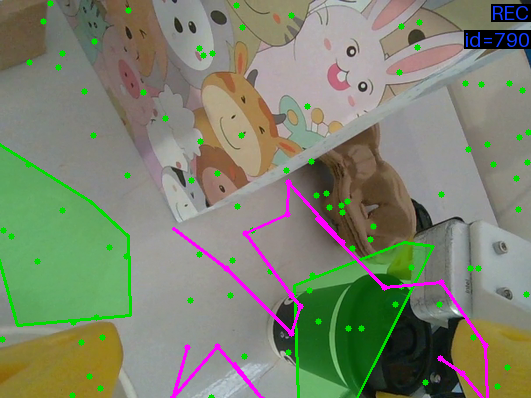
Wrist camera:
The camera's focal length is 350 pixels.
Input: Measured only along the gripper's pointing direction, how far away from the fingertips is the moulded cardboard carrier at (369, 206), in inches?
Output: Around 11.6 inches
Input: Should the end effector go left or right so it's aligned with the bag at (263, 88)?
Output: Left
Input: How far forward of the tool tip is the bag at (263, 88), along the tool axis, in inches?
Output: Around 3.9 inches
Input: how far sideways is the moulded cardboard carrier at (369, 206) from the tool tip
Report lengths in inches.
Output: Right 3.9 inches
